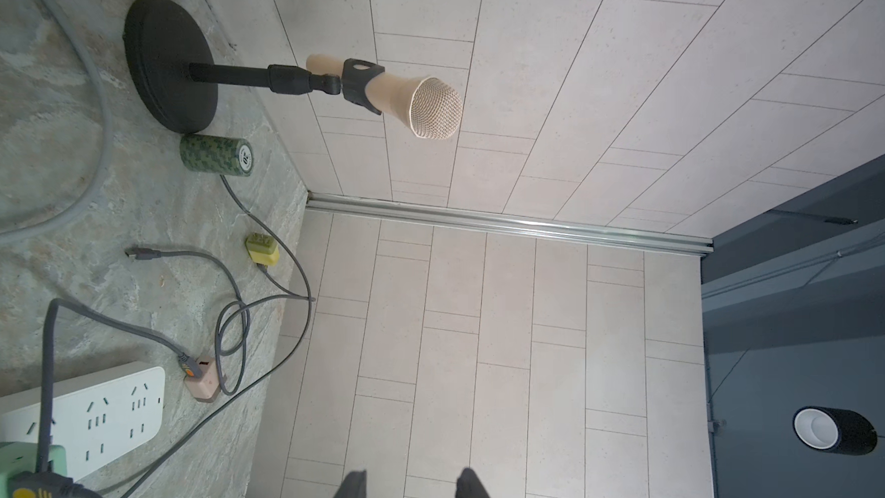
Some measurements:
To separate the white power strip from the gripper, is it good advice to move the white power strip toward the camera image's left? Yes
If the arm drove the camera straight at either of the green charger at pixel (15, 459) or the green roll at the same speed, which would leave more time to stop before impact? The green roll
Were the green roll exchanged with an item placed at the very middle of the picture, in which direction, left or right, would the item be carried? Left
Assuming they are the same real size, which would fill more of this camera's frame, the green charger or the white power strip? The green charger
